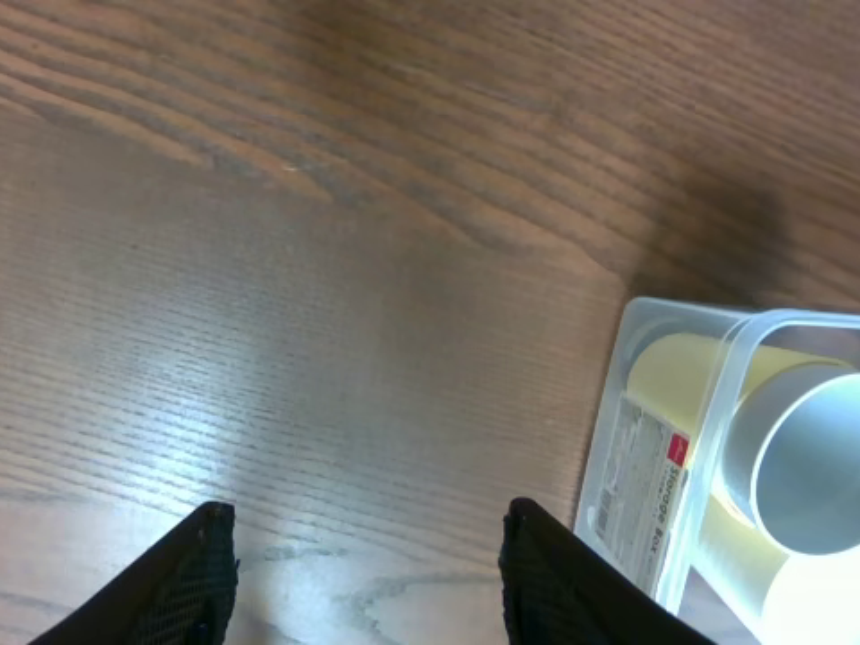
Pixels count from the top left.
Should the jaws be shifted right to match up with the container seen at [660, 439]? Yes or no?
Yes.
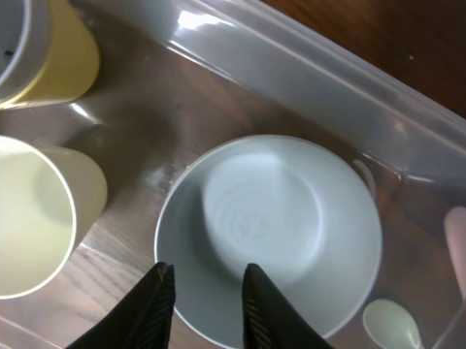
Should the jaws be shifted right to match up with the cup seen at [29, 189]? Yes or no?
No.
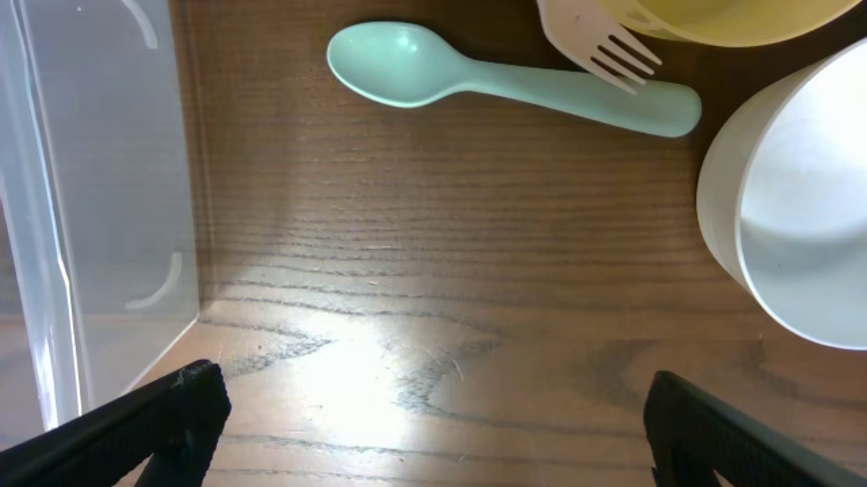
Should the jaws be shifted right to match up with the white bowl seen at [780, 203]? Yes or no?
Yes.
